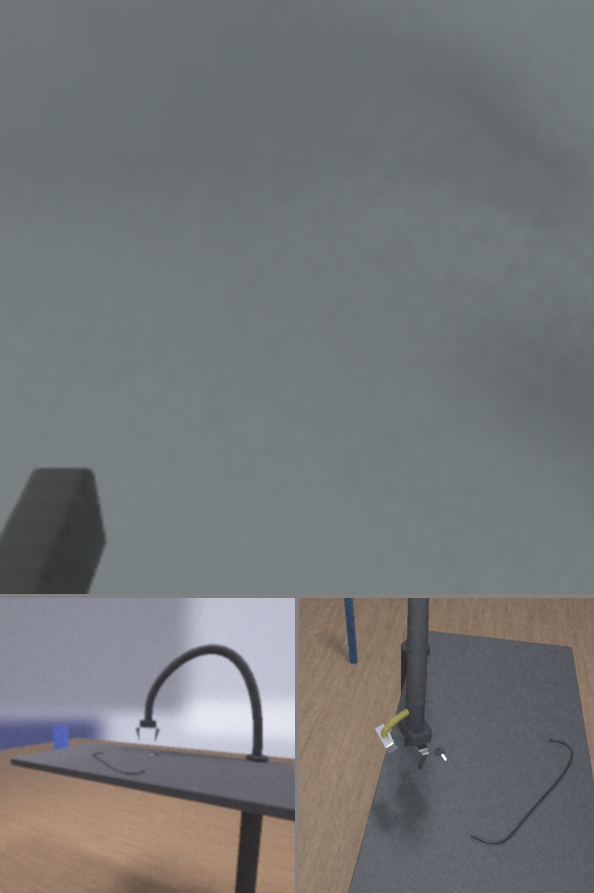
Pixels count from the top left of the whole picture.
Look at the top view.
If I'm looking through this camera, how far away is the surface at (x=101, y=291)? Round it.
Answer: It's 15cm away.
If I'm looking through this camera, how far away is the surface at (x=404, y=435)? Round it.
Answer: It's 16cm away.
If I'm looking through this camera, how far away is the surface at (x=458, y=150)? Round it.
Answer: It's 13cm away.
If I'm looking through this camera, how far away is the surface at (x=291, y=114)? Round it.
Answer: It's 13cm away.
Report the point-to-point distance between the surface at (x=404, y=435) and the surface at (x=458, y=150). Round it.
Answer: I get 5cm.
